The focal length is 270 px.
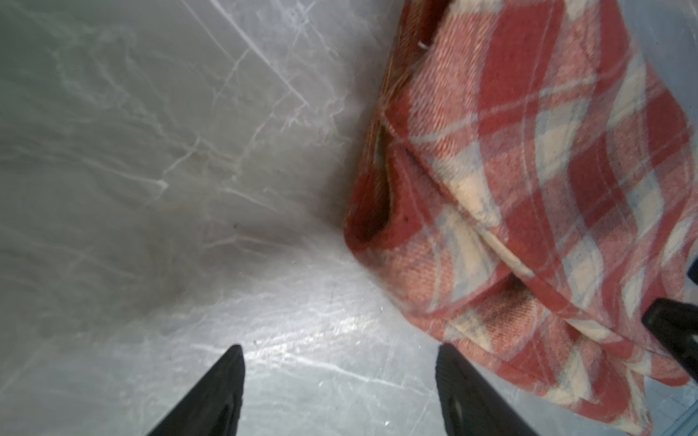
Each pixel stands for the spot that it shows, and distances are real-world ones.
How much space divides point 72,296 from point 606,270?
313 millimetres

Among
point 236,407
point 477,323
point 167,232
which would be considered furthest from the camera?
point 477,323

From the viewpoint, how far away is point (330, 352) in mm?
150

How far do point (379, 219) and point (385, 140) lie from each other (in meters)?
0.036

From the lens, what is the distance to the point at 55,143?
92mm

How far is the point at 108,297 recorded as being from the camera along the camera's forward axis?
10.5 centimetres

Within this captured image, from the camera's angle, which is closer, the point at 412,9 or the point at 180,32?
the point at 180,32

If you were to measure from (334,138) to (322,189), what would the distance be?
0.082ft

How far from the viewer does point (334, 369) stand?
0.501ft

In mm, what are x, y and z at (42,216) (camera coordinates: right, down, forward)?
(-109, -1, 94)

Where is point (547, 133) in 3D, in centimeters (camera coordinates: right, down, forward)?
(11.9, -4.8, 16.4)

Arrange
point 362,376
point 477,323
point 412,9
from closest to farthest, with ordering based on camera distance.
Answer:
point 412,9
point 362,376
point 477,323

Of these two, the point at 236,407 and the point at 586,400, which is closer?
the point at 236,407

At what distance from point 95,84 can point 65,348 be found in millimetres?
93

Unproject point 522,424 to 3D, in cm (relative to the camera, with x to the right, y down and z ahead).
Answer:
(3.9, 4.4, 6.5)

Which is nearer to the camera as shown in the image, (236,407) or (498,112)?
(236,407)

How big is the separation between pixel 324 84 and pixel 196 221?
0.275 ft

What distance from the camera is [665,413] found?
1.233ft

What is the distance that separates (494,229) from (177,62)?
0.534 feet

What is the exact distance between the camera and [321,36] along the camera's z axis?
0.416ft

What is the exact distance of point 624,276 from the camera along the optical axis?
0.798 feet

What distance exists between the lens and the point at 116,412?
11.1cm

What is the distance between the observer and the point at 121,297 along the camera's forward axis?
107mm
